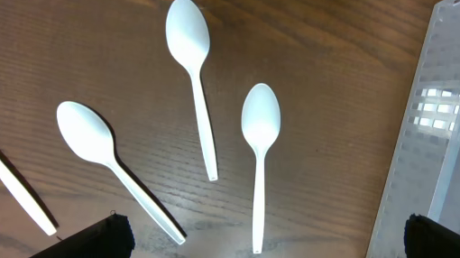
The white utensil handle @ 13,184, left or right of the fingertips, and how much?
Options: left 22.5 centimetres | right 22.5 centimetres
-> left 22.5 centimetres
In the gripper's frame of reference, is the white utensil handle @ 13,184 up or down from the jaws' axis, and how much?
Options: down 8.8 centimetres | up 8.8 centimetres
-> down 8.8 centimetres
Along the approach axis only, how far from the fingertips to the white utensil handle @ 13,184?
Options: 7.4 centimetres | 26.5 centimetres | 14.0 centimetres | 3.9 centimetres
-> 14.0 centimetres
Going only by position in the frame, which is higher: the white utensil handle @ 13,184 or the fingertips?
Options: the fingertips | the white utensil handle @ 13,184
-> the white utensil handle @ 13,184
